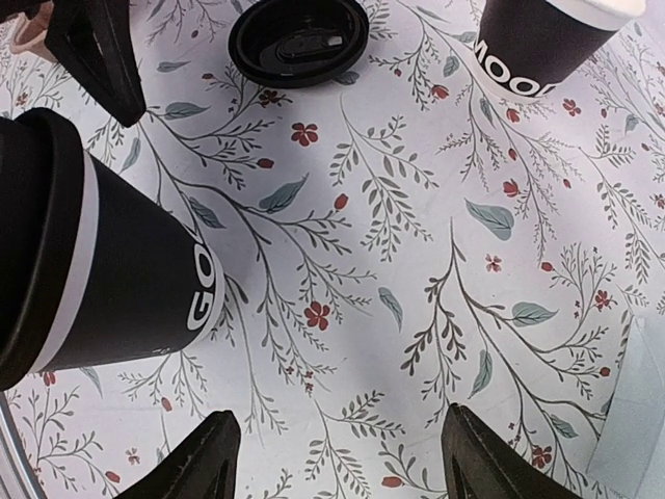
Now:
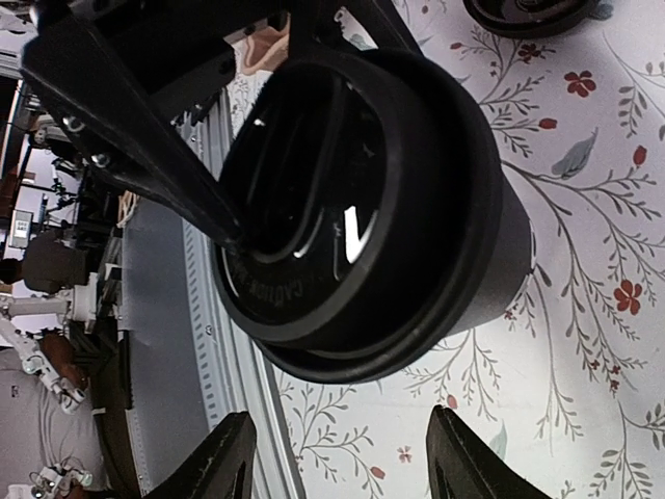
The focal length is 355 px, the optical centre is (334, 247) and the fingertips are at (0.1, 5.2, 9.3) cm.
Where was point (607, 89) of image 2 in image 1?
[326, 143]
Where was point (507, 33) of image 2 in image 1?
[255, 79]
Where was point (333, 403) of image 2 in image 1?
[59, 410]
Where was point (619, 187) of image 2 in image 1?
[317, 225]
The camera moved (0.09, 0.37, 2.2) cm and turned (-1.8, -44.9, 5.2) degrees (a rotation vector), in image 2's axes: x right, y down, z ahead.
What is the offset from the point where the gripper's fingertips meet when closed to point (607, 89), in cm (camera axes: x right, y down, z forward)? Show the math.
Match in image 1: (326, 143)
Lens distortion: too large to triangulate
Depth ≈ 12.4 cm
Right of the camera ≈ 13.2 cm
Down from the camera ≈ -7.6 cm
Offset = (right, down, depth) - fingertips = (13.2, -7.6, 12.4) - (0.1, 5.2, 9.3) = (13.1, -12.8, 3.1) cm
Between the fingers? no
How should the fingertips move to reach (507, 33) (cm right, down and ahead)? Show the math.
Match in image 1: (255, 79)
Lens distortion: too large to triangulate
Depth ≈ 14.6 cm
Right of the camera ≈ 9.0 cm
Down from the camera ≈ -11.1 cm
Offset = (right, down, depth) - fingertips = (9.0, -11.1, 14.6) - (0.1, 5.2, 9.3) = (8.9, -16.3, 5.3) cm
Between the fingers? no
